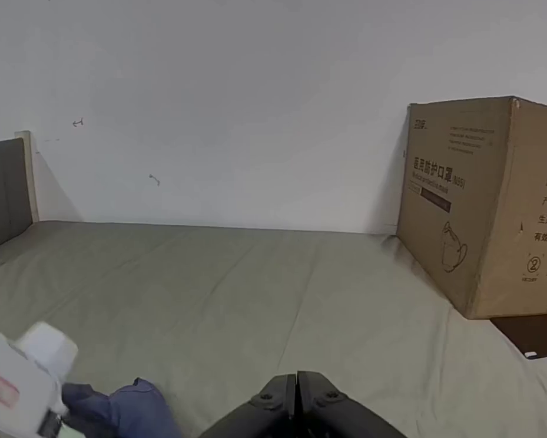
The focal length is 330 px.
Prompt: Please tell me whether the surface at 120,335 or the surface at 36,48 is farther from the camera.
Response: the surface at 36,48

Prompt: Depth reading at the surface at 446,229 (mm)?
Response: 807 mm

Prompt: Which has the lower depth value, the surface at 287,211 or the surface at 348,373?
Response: the surface at 348,373

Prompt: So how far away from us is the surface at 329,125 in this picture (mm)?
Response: 1133 mm

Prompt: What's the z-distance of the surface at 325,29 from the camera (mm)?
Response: 1034 mm

